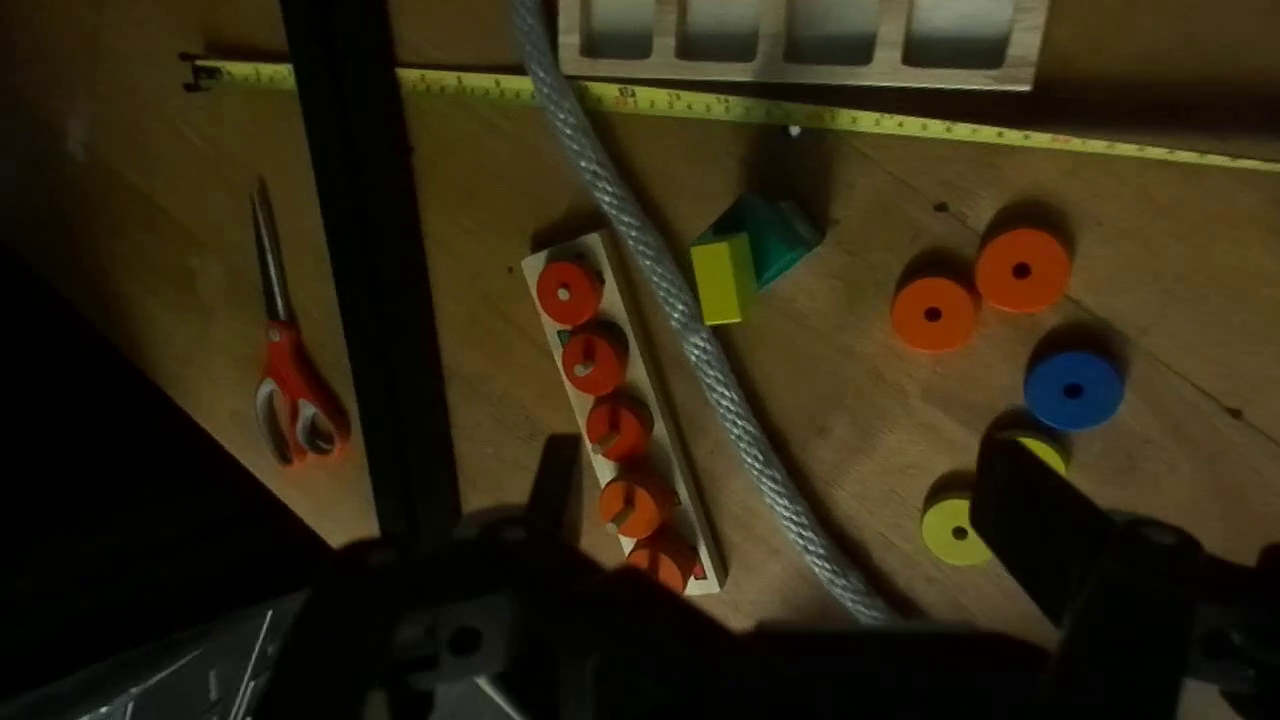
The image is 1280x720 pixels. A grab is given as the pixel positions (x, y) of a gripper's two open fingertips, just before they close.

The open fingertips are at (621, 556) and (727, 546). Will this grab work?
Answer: No

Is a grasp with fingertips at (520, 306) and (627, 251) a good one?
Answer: No

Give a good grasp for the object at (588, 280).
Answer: [[555, 390], [696, 424]]

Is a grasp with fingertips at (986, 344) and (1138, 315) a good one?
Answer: No

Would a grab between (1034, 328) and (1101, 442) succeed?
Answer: Yes

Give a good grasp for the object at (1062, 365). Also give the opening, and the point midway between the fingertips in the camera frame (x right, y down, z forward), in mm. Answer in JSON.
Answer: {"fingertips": [[999, 396], [1150, 371]], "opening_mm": 58, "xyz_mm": [186, 9, 318]}

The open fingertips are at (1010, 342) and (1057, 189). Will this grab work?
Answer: Yes

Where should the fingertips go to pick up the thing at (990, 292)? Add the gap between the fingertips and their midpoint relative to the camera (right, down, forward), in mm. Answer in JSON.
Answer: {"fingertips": [[973, 231], [1066, 306]], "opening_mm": 50, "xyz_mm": [161, -41, 314]}

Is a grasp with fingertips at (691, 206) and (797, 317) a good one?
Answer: Yes

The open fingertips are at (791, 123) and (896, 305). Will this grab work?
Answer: No

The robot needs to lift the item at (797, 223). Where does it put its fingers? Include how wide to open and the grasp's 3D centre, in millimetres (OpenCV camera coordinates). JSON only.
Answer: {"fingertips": [[713, 203], [779, 321]], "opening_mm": 57, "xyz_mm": [44, -43, 309]}

